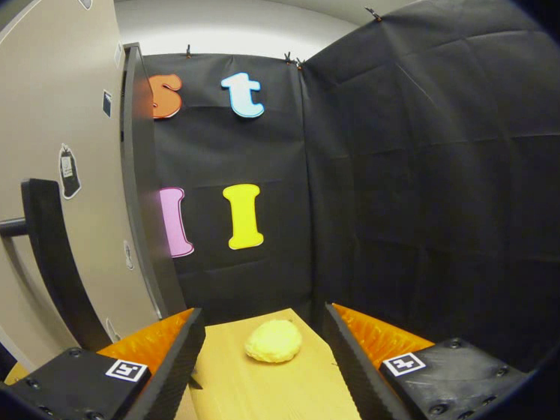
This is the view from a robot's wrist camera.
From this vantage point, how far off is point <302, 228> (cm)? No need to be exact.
Roughly 78 cm

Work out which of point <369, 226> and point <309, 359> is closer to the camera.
Point <309, 359>

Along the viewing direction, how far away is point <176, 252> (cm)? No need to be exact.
Roughly 62 cm

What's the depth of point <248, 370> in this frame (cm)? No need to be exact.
Roughly 38 cm

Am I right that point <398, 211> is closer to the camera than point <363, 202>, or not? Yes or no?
Yes

